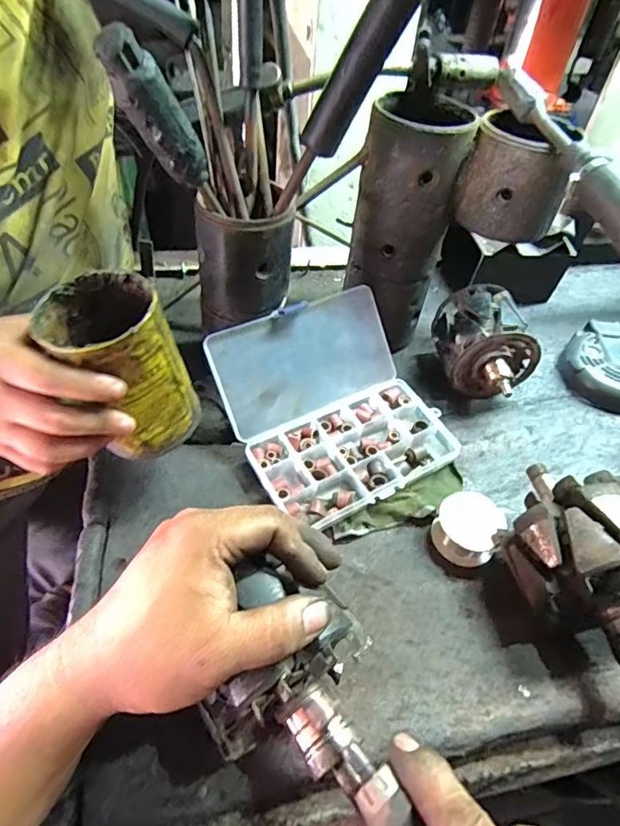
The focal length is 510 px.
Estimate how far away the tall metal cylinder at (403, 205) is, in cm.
49.2
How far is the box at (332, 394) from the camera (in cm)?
45.1
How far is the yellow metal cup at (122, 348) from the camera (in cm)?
34.5
